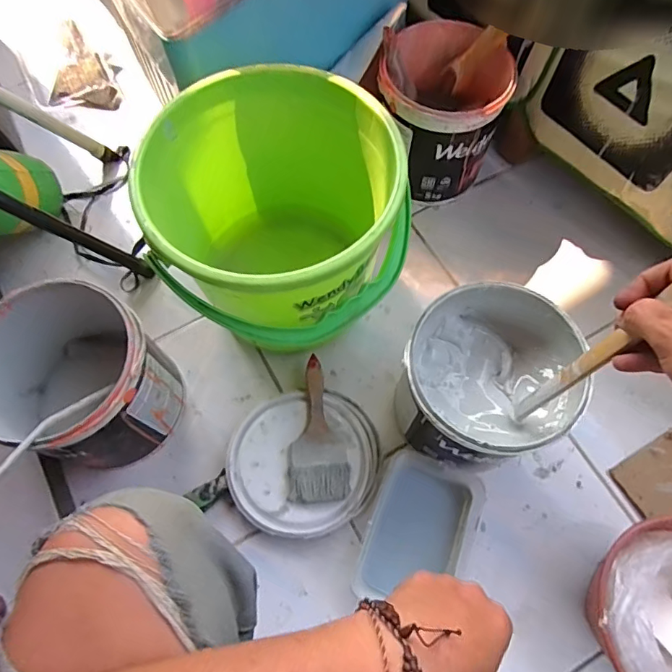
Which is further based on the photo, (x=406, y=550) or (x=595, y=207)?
(x=595, y=207)

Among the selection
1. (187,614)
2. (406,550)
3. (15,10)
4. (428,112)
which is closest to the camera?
(187,614)

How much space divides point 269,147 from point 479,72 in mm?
326

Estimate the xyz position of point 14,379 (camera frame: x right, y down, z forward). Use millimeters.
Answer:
(-386, 53, 582)

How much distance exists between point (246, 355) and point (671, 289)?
510 mm

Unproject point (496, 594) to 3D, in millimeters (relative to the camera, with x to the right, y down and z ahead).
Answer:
(186, 301, 565)

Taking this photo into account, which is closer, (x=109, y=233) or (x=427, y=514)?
(x=427, y=514)

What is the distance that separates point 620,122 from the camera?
2.024ft

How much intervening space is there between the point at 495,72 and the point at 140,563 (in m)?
0.735

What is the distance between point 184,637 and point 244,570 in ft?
0.212

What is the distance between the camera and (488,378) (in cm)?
55.7

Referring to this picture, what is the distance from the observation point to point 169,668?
0.842 feet

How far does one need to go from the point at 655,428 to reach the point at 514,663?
33.7 cm

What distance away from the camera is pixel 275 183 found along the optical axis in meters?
0.697

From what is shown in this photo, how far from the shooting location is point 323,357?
2.225 ft

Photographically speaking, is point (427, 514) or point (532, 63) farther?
point (532, 63)

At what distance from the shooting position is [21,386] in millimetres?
595

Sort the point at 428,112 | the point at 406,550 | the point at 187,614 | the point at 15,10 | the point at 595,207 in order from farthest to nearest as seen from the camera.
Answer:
the point at 15,10 → the point at 595,207 → the point at 428,112 → the point at 406,550 → the point at 187,614

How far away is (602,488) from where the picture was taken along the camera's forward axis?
1.971ft

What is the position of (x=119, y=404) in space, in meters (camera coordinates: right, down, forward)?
(-0.220, 0.069, 0.492)

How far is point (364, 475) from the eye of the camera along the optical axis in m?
0.597

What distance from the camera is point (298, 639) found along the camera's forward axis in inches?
10.58

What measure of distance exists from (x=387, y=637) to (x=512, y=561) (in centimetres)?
37.6
